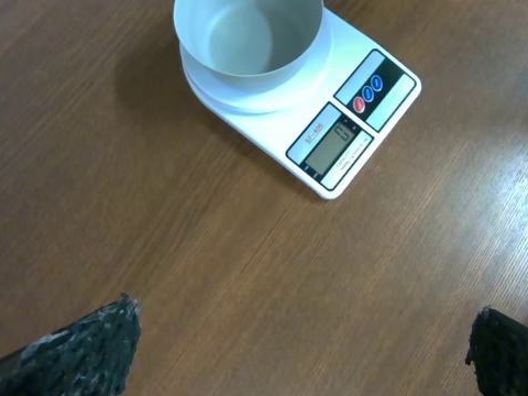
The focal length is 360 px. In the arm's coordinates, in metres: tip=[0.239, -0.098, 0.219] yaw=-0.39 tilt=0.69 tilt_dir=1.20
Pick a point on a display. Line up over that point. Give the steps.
Display: pixel (333, 144)
Where the gripper would land: (312, 295)
Error right in the image: about 0.019 m
Error up in the image: about 0.136 m
Image right, in the arm's axes = (cos(yaw), sin(yaw)) = (cos(-0.39), sin(-0.39)) = (0.925, -0.380)
Image up, in the arm's axes = (-sin(yaw), cos(yaw)) = (0.380, 0.925)
Move = error right * image right + error up * image up = 0.019 * (0.925, -0.380) + 0.136 * (0.380, 0.925) = (0.069, 0.119) m
New position = tip + move = (0.239, -0.098) + (0.069, 0.119) = (0.308, 0.021) m
Length of the move = sqrt(0.069^2 + 0.119^2) = 0.138 m
Lined up already (within 0.02 m)? 0.138 >= 0.02, so no
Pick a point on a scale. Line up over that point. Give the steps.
Scale: pixel (318, 120)
Where the gripper would land: (312, 295)
Error right in the image: about 0.004 m
Error up in the image: about 0.158 m
Image right, in the arm's axes = (cos(yaw), sin(yaw)) = (cos(-0.39), sin(-0.39)) = (0.925, -0.380)
Image up, in the arm's axes = (-sin(yaw), cos(yaw)) = (0.380, 0.925)
Move = error right * image right + error up * image up = 0.004 * (0.925, -0.380) + 0.158 * (0.380, 0.925) = (0.064, 0.145) m
New position = tip + move = (0.239, -0.098) + (0.064, 0.145) = (0.303, 0.047) m
Length of the move = sqrt(0.064^2 + 0.145^2) = 0.158 m
Lined up already (within 0.02 m)? 0.158 >= 0.02, so no
